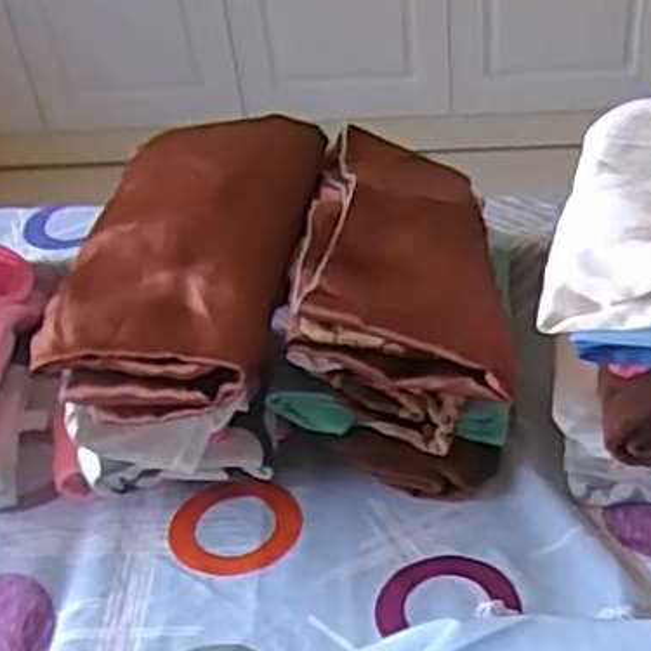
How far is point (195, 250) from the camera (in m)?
0.705
